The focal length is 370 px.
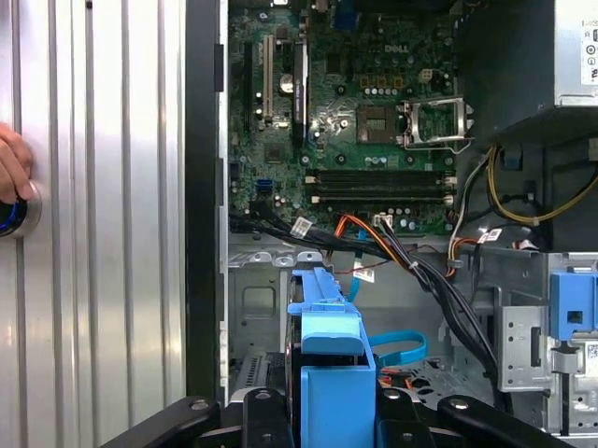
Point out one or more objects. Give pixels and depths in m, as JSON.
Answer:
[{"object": "blue caddy", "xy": [332, 369], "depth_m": 0.106}]

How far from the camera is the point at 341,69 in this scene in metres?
0.399

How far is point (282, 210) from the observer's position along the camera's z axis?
15.60 inches

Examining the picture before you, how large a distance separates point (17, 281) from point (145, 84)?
0.262m

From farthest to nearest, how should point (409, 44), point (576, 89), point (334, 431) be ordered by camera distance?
point (409, 44) → point (576, 89) → point (334, 431)

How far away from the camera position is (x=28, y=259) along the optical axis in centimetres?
40.7

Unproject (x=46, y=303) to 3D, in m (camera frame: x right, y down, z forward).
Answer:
(-0.279, 0.084, 0.408)

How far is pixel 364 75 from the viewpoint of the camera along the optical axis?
0.399 metres

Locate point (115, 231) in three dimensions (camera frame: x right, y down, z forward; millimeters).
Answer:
(-202, 4, 411)

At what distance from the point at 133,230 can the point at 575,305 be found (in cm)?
40.9

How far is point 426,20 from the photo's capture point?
402 mm

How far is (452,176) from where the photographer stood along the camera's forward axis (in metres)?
0.386

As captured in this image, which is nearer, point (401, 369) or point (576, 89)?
point (576, 89)

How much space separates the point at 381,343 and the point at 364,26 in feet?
1.076

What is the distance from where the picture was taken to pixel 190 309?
23.9 centimetres

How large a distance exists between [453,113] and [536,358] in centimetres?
25.8

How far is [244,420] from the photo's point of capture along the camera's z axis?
0.323 feet

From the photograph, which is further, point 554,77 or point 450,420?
point 554,77
